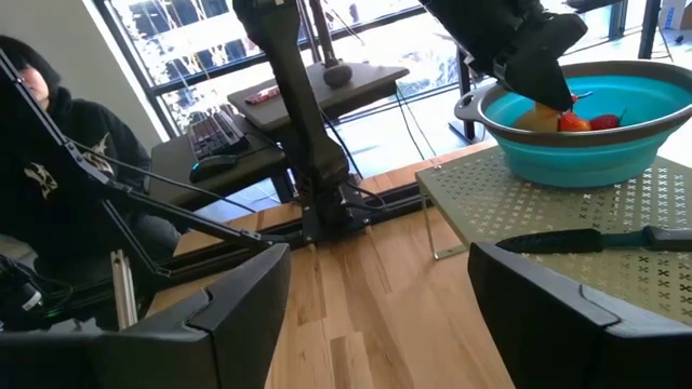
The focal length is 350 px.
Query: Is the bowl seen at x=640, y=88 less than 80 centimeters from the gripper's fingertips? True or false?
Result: True.
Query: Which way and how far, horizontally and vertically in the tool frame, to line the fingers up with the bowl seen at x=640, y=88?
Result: Right by 30.2 centimeters; up by 3.1 centimeters.
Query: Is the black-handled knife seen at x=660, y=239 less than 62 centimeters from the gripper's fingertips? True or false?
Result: True.
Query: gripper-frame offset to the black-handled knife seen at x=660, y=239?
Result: Right by 22.5 centimeters; down by 7.0 centimeters; forward by 14.1 centimeters.
